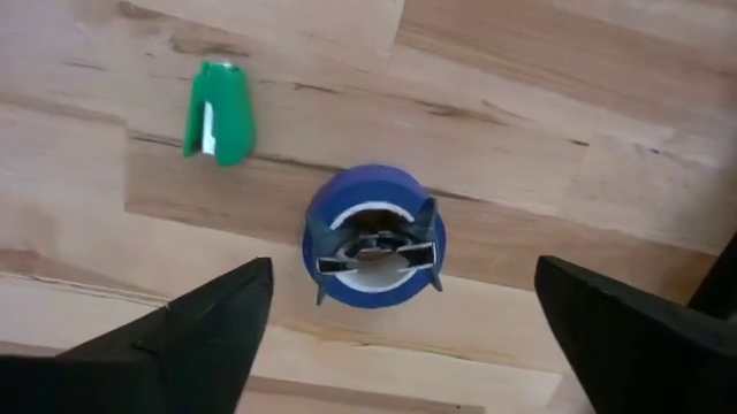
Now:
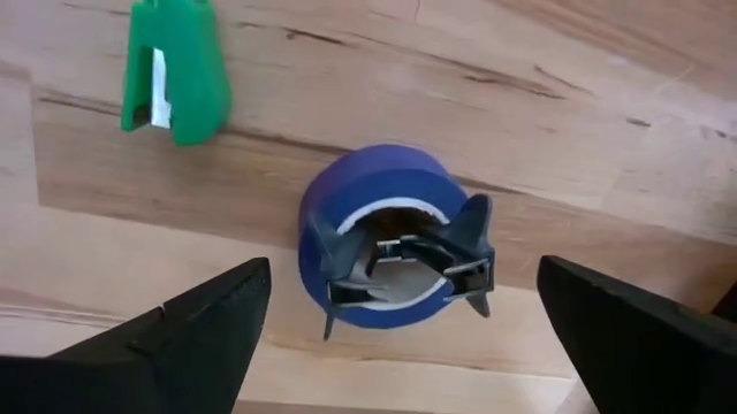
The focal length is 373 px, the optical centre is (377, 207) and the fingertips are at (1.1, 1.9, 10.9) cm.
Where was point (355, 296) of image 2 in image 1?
[335, 266]
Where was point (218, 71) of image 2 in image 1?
[247, 116]
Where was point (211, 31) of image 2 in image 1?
[243, 89]
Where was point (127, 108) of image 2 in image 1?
[186, 142]
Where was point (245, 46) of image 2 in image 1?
[265, 96]
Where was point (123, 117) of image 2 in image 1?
[184, 148]
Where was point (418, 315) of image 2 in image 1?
[398, 298]
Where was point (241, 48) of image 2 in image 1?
[262, 97]
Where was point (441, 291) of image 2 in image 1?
[412, 274]
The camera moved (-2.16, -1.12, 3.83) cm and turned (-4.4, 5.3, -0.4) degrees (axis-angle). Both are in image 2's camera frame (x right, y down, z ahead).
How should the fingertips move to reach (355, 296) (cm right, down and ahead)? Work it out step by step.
Match in image 1: (335, 266)
Lens distortion: small
Without the rotation = (335, 266) rotated by (4.4, -5.3, 0.4) degrees = (300, 237)
Shift in y = 237 - 296 = -59 px
Pixels from centre = 237 - 207 = 30 px
Depth = (focal length * move down - pixels from centre * move ahead) / shift = (373 * (-1.12) - 30 * 3.83) / (-59) = (-417.76 - 114.9) / (-59) = -532.66 / (-59) = 9.0 cm
Right of the camera = (x - centre x) * depth / focal length = (355 - 377) * 9.0 / 373 = -0.5 cm
Down from the camera = (y - centre y) * depth / focal length = (296 - 207) * 9.0 / 373 = 2.1 cm
From the fingertips = (right, down, depth) - fingertips = (-0.5, 2.1, 9.0) - (1.1, 1.9, 10.9) = (-1.6, 0.2, -1.9) cm
Would the fingertips close on that exact spot? yes
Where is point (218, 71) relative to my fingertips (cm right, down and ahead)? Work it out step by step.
Match in image 1: (247, 116)
Lens distortion: small
Without the rotation = (247, 116) rotated by (4.4, -5.3, 0.4) degrees = (204, 80)
Shift in x = 204 - 218 = -14 px
Pixels from centre = 204 - 377 = -173 px
Depth = (focal length * move right - pixels from centre * move ahead) / shift = (373 * (-2.16) - (-173) * 3.83) / (-14) = (-805.68 - (-662.59)) / (-14) = -143.09 / (-14) = 10.2 cm
Right of the camera = (x - centre x) * depth / focal length = (218 - 377) * 10.2 / 373 = -4.3 cm
Down from the camera = (y - centre y) * depth / focal length = (71 - 207) * 10.2 / 373 = -3.7 cm
From the fingertips = (right, down, depth) - fingertips = (-4.3, -3.7, 10.2) - (1.1, 1.9, 10.9) = (-5.4, -5.6, -0.7) cm
Would the fingertips close on that exact spot? no
